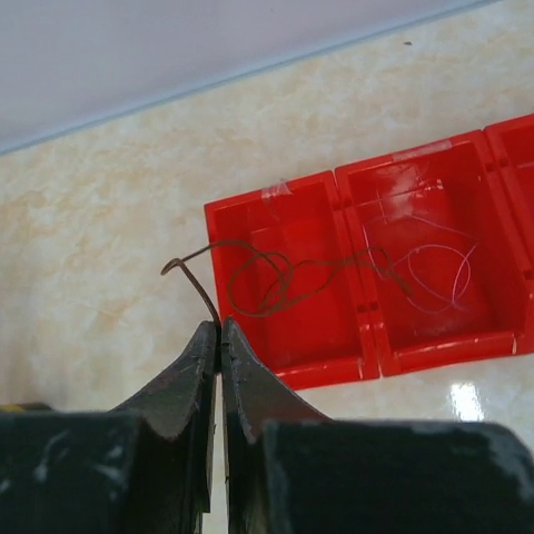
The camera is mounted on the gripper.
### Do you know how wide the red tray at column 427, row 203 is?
11.7 cm.

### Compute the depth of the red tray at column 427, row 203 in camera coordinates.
41.9 cm.

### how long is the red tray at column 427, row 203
17.8 cm.

